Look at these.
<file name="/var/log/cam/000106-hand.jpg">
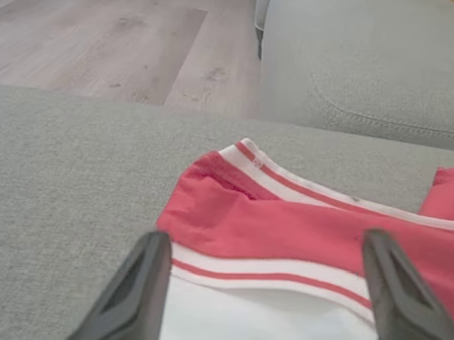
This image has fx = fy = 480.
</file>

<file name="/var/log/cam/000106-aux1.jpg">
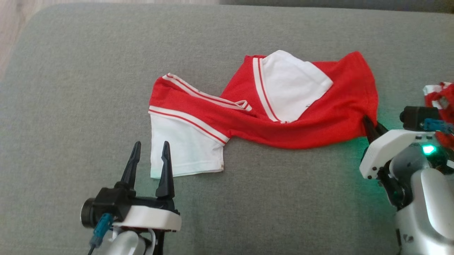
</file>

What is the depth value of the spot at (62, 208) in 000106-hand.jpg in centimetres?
25.9 cm

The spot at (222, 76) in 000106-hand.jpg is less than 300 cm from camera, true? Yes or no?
yes

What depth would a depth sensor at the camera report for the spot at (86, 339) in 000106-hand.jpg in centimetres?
7.5 cm

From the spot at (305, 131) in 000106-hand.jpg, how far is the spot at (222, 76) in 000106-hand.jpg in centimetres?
121.4 cm

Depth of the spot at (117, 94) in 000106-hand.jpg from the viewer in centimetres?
133.6 cm

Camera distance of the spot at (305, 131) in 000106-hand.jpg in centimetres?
39.9 cm

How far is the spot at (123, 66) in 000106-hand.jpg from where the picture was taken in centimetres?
153.2 cm

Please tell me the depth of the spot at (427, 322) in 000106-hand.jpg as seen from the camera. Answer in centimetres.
7.6 cm

